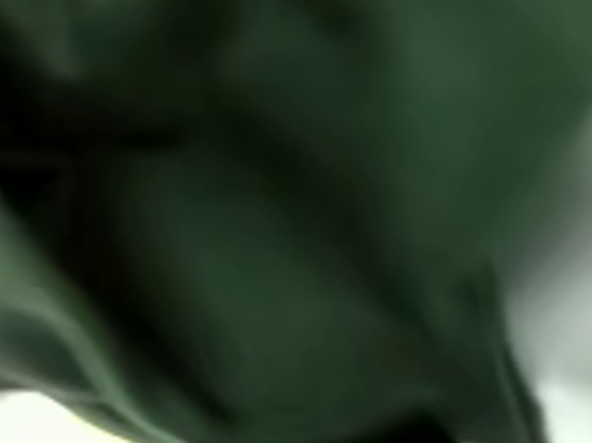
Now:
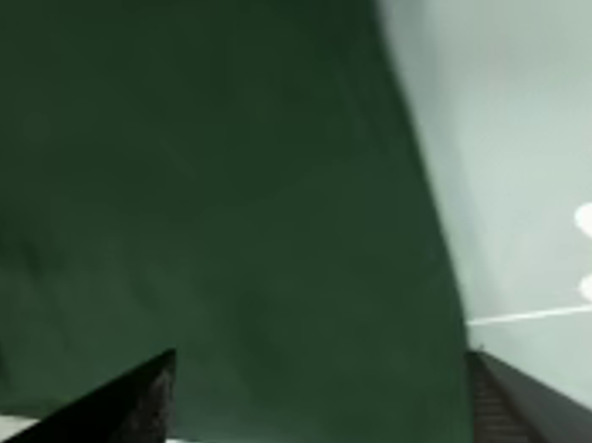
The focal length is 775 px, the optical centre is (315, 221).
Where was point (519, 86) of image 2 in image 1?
out of view
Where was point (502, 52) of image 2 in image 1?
out of view
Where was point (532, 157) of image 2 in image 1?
out of view
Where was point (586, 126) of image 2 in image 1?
out of view
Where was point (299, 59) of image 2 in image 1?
out of view
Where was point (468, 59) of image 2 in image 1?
out of view
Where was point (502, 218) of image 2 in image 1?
out of view
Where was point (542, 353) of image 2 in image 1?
out of view
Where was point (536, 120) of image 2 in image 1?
out of view
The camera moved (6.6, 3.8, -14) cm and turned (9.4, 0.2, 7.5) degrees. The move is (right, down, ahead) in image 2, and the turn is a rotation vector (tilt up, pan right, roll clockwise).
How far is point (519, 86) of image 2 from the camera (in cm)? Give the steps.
Match in image 1: out of view, so can't triangulate
Estimated depth: about 21.7 cm
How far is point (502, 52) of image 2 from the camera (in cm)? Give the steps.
Match in image 1: out of view, so can't triangulate
Estimated depth: about 21.6 cm
